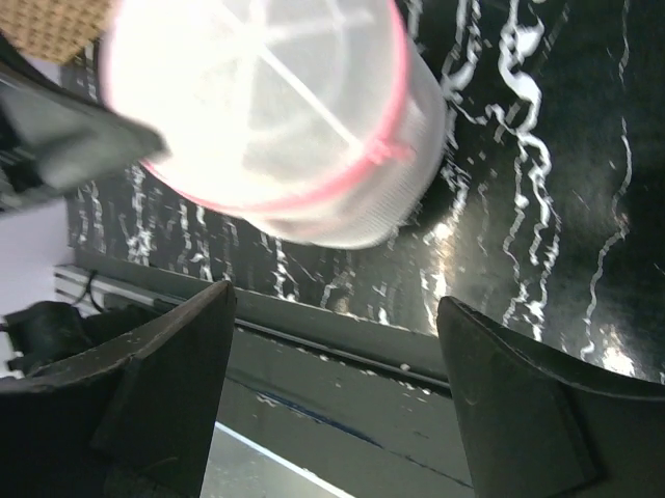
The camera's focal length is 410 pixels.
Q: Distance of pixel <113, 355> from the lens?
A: 8.5 cm
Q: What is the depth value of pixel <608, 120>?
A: 22.6 cm
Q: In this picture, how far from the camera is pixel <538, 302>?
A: 25.7 cm
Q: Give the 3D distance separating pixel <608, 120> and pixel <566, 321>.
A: 11.9 cm
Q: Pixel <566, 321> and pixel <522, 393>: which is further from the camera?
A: pixel <566, 321>
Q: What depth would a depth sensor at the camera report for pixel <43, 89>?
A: 20.4 cm
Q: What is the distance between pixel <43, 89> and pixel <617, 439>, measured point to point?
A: 26.3 cm
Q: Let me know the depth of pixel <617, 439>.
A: 5.5 cm
